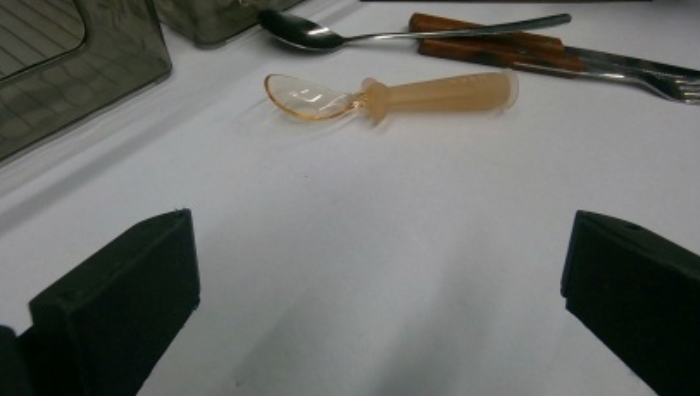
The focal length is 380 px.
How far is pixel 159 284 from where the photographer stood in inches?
2.76

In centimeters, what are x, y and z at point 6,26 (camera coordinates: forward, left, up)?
(20.3, 18.9, 9.4)

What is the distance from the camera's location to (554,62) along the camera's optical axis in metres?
0.22

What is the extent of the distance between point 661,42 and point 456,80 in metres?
0.20

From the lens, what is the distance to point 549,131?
200mm

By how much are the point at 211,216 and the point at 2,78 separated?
0.09 m

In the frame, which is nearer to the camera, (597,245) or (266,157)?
(597,245)

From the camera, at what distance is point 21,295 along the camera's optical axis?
12.3 cm

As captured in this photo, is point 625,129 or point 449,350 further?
point 625,129

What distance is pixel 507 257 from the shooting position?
15.1cm

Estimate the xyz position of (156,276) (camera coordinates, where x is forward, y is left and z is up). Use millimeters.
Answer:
(69, 36, -15)

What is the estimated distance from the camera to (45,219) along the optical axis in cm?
14.0

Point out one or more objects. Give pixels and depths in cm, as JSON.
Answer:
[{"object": "metal spoon", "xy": [412, 35], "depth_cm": 22.6}, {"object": "translucent orange plastic spoon", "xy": [387, 97], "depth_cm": 18.7}]

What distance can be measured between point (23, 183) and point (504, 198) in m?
0.20

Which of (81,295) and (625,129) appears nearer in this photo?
(81,295)

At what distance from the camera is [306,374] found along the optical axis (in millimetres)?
118

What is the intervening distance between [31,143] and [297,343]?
0.466ft

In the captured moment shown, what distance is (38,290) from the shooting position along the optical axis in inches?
4.91
